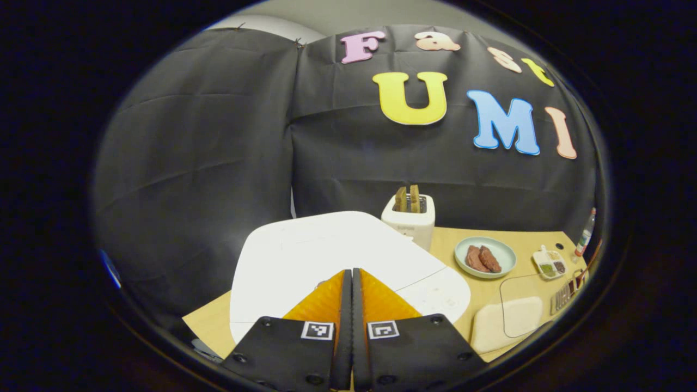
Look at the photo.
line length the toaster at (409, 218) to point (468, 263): 25.6 cm
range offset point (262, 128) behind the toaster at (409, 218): 37.6 cm
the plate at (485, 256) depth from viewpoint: 36.7 cm
